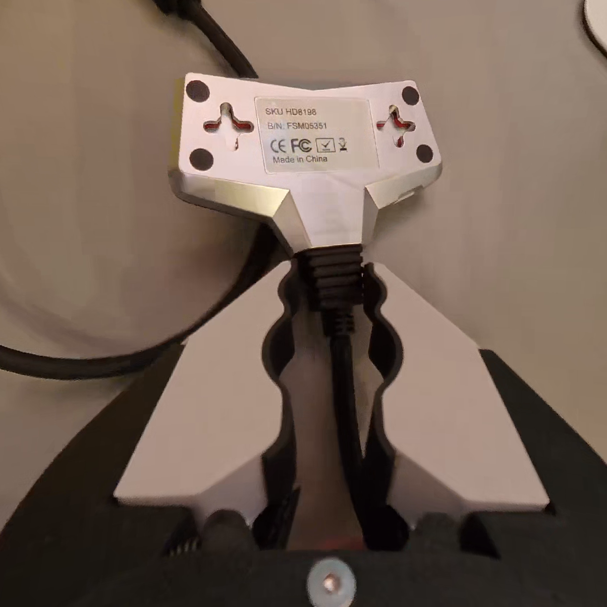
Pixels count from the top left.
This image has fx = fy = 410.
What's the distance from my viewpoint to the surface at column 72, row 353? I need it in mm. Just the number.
165
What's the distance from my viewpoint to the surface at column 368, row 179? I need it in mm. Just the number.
146
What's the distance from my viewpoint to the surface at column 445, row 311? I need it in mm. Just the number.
161
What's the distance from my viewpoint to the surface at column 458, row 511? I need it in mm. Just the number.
61
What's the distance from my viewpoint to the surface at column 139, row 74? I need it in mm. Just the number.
191
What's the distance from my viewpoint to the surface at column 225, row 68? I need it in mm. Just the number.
189
